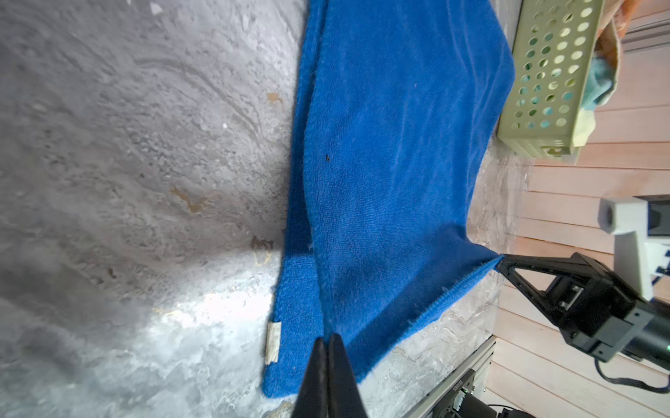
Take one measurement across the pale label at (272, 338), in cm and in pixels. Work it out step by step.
Real size: about 2.4 cm
Edges: (271, 362), (274, 322)
Size in pixels = sqrt((274 - 271)^2 + (362 - 322)^2) = 40 px
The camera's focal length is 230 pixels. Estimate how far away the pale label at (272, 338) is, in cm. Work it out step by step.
Depth = focal length * real size / size in pixels = 230 * 2.4 / 40 = 13.8 cm
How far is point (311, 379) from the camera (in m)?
0.071
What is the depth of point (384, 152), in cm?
16.6
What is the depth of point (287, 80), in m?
0.122
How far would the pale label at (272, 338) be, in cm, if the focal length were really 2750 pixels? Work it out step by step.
Depth = focal length * real size / size in pixels = 2750 * 2.4 / 40 = 165.0 cm
